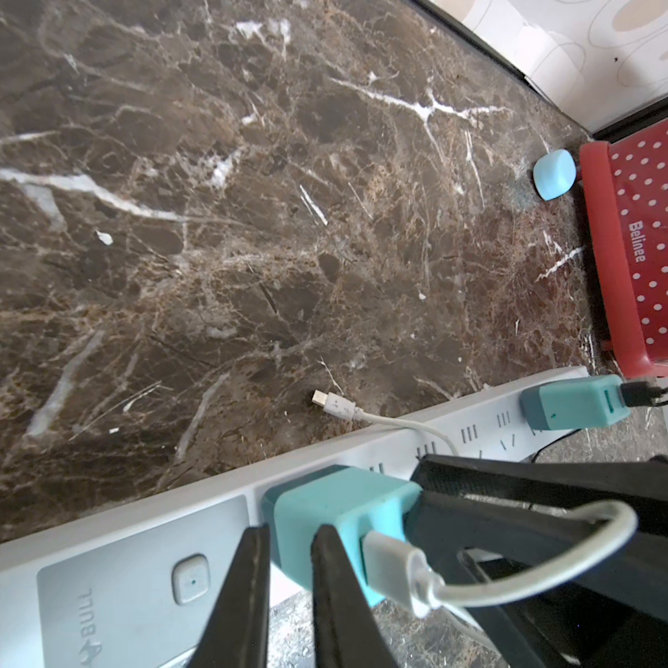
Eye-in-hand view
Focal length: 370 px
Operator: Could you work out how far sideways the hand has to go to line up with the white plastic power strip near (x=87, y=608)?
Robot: Approximately 0.057 m to the left.
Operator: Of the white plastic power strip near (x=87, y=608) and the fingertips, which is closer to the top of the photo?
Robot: The fingertips are nearer the top of the photo than the white plastic power strip near (x=87, y=608).
